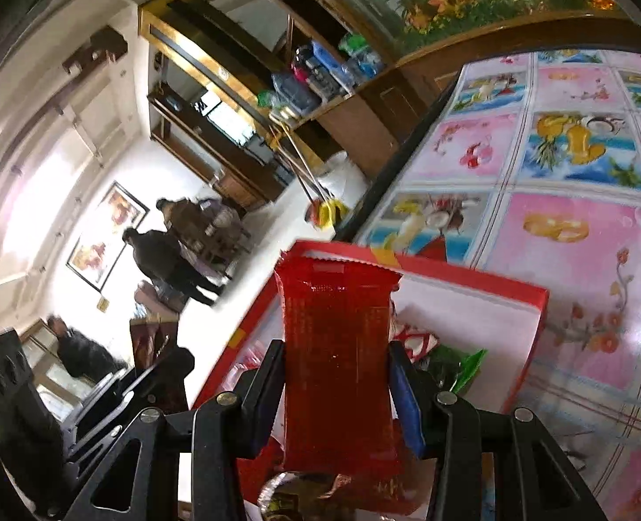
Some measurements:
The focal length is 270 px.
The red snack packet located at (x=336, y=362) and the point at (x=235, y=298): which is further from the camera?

I think the point at (x=235, y=298).

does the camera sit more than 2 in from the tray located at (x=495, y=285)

Yes.

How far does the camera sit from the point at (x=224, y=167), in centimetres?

Roughly 352.3 cm.

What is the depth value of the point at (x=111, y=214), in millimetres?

3588 mm, roughly.

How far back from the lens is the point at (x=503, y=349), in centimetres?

I'd estimate 12.0 cm.

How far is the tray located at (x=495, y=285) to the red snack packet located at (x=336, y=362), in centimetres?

approx 10.0 cm

